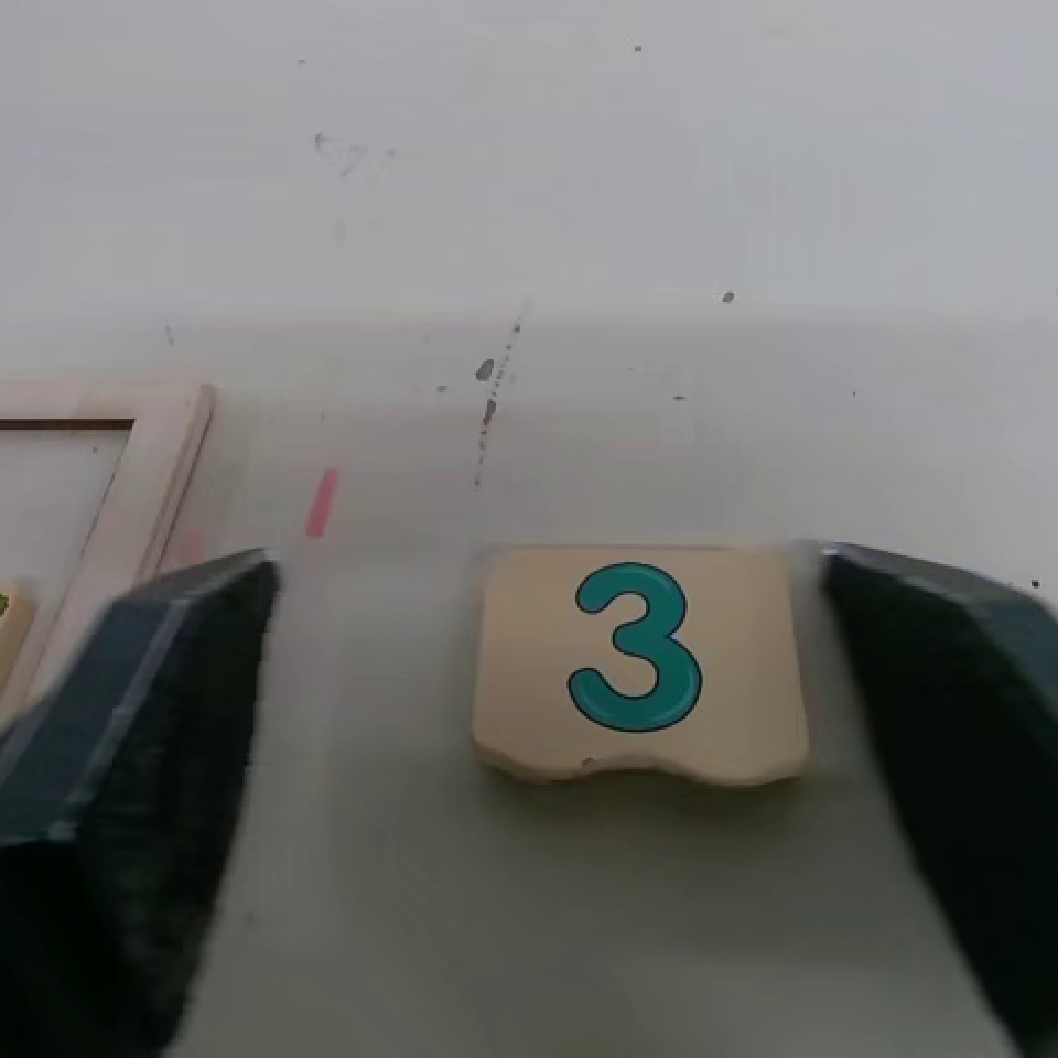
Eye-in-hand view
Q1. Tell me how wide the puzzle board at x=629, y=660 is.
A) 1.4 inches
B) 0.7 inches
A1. A

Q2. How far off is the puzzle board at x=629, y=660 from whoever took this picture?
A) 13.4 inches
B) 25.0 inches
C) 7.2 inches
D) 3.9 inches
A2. D

